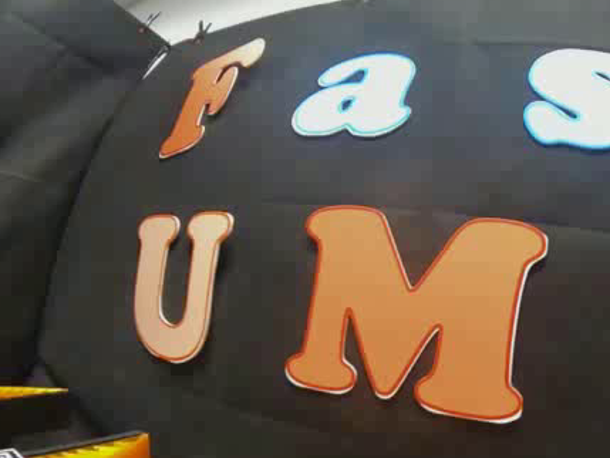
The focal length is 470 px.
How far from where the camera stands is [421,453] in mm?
559

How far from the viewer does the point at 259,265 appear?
80.3 cm

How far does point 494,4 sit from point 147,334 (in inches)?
40.40

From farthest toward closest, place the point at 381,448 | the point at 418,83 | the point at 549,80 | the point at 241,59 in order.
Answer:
the point at 241,59
the point at 418,83
the point at 549,80
the point at 381,448

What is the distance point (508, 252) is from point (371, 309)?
220mm

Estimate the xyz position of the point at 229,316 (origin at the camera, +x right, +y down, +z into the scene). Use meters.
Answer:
(-0.139, 0.166, 0.802)

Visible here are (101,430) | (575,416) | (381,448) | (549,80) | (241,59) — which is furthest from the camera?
(241,59)

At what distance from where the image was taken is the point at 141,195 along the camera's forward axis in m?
1.062

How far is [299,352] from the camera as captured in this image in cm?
70.7

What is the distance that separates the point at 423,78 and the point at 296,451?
0.767 m

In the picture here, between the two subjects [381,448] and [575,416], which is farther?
[381,448]

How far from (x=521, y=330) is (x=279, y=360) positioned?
1.281 feet

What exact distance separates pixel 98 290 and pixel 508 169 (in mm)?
938

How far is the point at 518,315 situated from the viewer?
54.7 cm

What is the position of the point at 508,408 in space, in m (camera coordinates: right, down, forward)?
(0.260, 0.267, 0.510)

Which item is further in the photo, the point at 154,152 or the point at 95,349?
the point at 154,152

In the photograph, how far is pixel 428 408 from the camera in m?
0.568

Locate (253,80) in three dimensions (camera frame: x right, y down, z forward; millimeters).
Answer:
(-148, -394, 1027)

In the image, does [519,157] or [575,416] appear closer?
[575,416]

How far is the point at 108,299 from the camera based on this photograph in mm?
1009

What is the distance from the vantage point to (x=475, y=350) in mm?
558

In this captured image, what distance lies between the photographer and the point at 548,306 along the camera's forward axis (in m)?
0.532

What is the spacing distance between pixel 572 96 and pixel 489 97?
0.453ft
